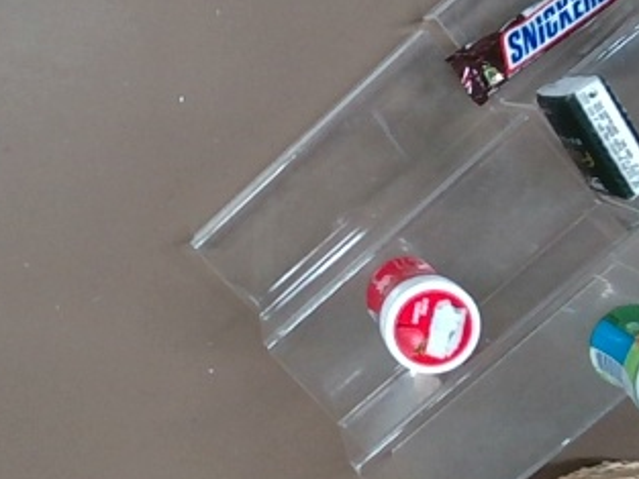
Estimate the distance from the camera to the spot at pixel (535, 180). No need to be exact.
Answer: The depth is 62 cm.
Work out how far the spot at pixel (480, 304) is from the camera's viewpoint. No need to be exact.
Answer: About 62 cm.
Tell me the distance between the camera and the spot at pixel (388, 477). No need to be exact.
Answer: Close to 54 cm.
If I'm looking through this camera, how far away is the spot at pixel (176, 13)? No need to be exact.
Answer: The spot at pixel (176, 13) sits about 58 cm away.
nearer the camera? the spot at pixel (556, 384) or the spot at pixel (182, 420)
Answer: The spot at pixel (556, 384) is nearer.
